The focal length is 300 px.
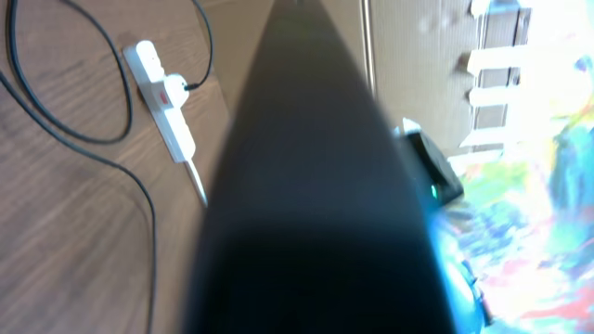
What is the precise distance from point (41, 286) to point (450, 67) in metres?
0.988

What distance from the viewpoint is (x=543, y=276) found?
1.312m

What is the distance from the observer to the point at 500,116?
3.088 feet

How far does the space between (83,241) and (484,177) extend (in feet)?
3.790

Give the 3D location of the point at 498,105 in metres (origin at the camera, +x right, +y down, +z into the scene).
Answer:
(0.620, -0.192, 0.922)

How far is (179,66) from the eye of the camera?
63.7 cm

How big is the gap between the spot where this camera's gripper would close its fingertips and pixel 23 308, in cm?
29.9

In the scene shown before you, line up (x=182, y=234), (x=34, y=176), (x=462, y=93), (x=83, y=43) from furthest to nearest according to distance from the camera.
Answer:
(x=462, y=93)
(x=182, y=234)
(x=83, y=43)
(x=34, y=176)

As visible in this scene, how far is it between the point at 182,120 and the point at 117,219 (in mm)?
228

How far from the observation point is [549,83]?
883 millimetres

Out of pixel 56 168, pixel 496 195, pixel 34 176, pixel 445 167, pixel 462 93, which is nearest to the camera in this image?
pixel 445 167

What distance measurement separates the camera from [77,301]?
309 millimetres

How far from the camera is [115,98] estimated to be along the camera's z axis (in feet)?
1.377

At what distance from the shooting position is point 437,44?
0.839 meters

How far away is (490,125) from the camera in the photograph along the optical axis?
3.138 feet

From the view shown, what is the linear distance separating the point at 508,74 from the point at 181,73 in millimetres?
897

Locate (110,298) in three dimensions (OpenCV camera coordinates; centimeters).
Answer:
(-22.0, 15.4, 35.2)

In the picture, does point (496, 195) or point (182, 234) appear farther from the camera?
point (496, 195)

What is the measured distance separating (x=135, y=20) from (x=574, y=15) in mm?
1056

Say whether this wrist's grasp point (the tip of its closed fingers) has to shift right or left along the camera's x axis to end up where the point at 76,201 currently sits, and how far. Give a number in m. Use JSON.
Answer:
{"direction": "left", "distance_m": 0.242}

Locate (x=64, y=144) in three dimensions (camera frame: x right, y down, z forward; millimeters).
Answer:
(-253, -25, 324)

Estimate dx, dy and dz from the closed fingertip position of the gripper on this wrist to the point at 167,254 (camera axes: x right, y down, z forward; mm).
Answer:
(-207, 106, 385)

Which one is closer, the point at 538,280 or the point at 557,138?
the point at 557,138

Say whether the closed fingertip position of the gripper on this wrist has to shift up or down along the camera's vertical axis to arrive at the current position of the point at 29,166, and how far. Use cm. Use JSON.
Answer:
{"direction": "up", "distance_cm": 3.5}

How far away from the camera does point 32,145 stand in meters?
0.290

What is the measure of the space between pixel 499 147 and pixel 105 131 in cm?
110.2

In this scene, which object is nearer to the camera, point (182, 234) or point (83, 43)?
point (83, 43)
